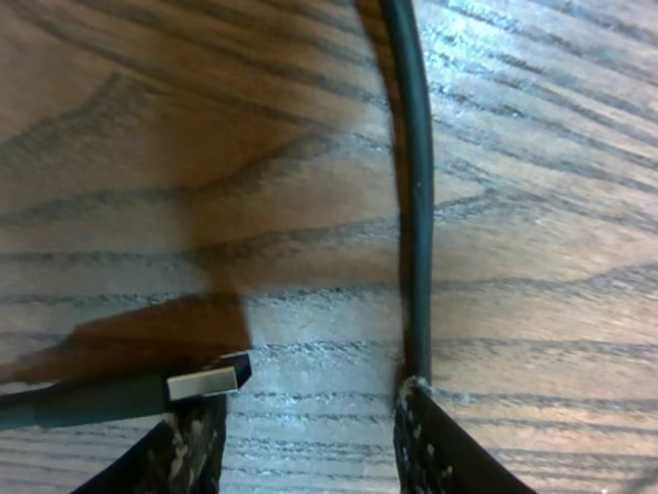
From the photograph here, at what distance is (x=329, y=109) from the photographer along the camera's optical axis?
0.072 metres

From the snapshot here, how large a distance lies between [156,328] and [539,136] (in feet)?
0.258

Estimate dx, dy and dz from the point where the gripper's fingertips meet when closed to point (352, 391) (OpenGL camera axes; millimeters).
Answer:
(9, 3, -2)

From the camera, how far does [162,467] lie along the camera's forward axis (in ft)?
0.195

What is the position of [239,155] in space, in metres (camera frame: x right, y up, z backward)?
(-0.015, 0.015, -0.074)

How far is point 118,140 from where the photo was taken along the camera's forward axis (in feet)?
0.235

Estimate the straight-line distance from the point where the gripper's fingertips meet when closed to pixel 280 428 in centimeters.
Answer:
1.1

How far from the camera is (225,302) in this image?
0.085m

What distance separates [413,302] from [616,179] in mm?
42

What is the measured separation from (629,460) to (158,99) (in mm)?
134

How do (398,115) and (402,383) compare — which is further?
(402,383)

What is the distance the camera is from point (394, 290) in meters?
0.087

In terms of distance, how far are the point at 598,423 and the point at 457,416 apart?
1.36 inches

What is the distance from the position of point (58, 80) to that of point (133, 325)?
0.046m

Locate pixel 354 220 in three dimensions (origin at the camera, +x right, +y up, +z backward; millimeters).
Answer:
(5, 5, -80)

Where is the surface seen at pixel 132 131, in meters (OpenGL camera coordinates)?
(-0.032, 0.019, -0.071)

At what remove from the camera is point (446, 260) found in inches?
3.35

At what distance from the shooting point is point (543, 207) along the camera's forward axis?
8.2 cm

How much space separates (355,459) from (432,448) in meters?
0.043

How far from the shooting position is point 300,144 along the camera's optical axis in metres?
0.074

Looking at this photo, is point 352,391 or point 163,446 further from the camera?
point 352,391

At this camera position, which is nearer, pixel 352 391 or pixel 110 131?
pixel 110 131

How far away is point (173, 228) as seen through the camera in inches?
3.09

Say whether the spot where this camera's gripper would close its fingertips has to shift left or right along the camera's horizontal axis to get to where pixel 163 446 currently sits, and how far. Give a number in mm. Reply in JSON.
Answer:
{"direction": "left", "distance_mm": 20}
